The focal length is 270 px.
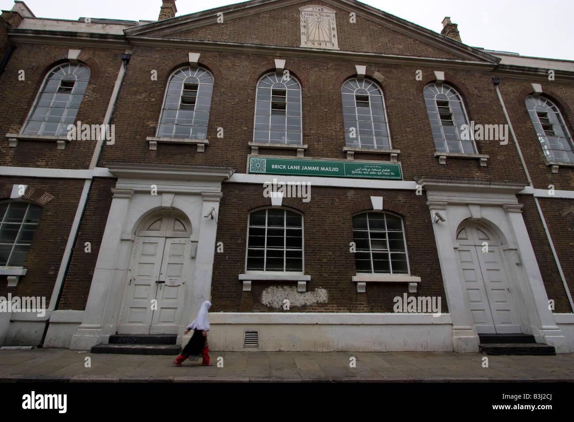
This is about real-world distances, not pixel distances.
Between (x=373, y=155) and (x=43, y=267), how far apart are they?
9986mm

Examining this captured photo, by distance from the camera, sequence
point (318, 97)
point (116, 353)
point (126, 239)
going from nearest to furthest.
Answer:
point (116, 353), point (126, 239), point (318, 97)

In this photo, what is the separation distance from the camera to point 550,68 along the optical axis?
37.4 ft

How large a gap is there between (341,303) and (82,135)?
9.33m

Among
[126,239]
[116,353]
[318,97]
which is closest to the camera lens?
[116,353]

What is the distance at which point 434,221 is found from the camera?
7977mm

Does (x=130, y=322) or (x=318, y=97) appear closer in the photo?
(x=130, y=322)

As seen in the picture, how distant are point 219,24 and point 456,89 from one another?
9.60 meters

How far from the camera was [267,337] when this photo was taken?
21.9ft

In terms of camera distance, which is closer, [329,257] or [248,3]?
[329,257]

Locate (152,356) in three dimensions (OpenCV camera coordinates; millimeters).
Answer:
(-3056, 3286, 6027)

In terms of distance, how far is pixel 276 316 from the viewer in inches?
268

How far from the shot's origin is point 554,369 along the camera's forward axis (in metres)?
5.66

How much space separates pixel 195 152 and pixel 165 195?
5.41ft

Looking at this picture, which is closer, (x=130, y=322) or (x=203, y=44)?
(x=130, y=322)

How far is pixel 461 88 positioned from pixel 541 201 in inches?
193

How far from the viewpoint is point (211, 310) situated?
681cm

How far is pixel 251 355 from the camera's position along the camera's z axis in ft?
20.5

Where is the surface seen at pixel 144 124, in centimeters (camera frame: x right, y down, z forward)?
(-461, -280, 858)

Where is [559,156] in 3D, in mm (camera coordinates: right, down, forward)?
(10047, -2009, 9805)

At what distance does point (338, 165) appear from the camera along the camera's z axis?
8422 millimetres

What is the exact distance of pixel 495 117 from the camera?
9.89 m

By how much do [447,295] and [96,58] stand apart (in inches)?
548
